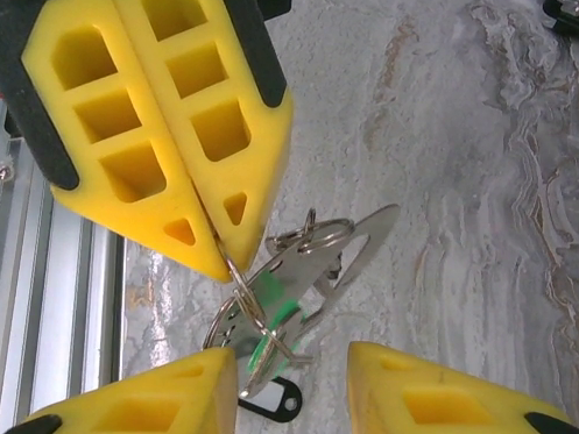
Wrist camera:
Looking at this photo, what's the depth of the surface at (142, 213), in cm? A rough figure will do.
9 centimeters
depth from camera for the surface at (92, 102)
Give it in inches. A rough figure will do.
3 inches
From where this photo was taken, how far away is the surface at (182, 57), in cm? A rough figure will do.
9 centimeters
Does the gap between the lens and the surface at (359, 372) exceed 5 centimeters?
Yes
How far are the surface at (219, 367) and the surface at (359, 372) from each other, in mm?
25 millimeters
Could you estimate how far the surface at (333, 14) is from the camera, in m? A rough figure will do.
0.35 meters
